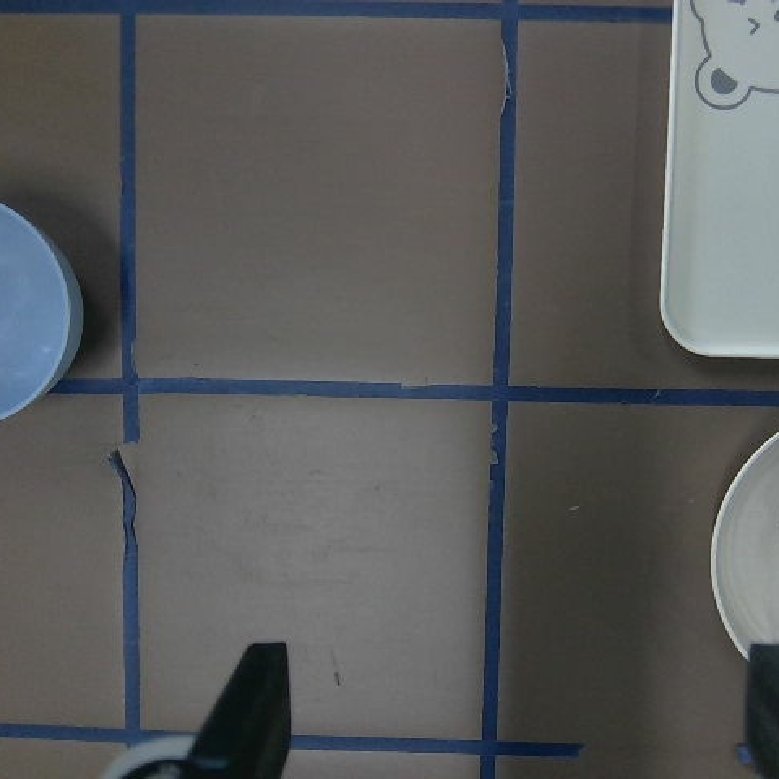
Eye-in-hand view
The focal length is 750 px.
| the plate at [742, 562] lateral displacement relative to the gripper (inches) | right by 6.7 |
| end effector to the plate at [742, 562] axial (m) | 0.316 |
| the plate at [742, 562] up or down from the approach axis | down |
